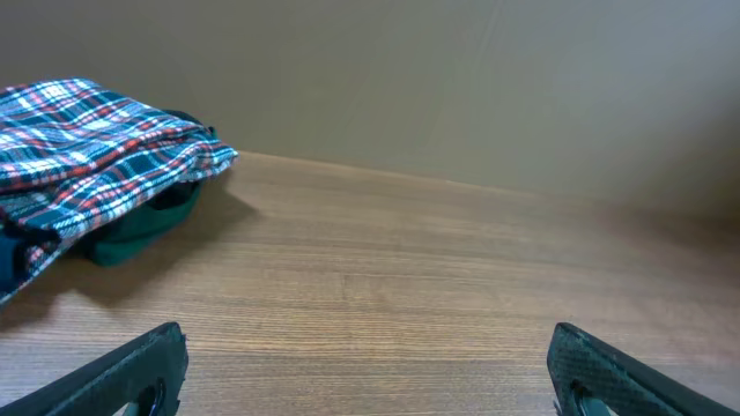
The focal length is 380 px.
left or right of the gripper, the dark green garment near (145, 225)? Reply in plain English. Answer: Left, no doubt.
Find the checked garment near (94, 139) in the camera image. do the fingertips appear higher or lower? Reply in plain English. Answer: In the camera image, the fingertips appear lower than the checked garment near (94, 139).
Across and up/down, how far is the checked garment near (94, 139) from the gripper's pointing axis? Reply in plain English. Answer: It's 11.1 inches left and 1.2 inches down.
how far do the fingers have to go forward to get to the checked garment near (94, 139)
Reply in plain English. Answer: Roughly 11.7 inches.
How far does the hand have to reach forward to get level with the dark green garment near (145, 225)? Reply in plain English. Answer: Estimated 9.1 inches.
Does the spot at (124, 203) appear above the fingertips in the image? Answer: Yes.
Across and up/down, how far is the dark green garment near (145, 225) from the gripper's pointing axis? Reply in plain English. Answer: You'd move 8.2 inches left and 3.7 inches down.
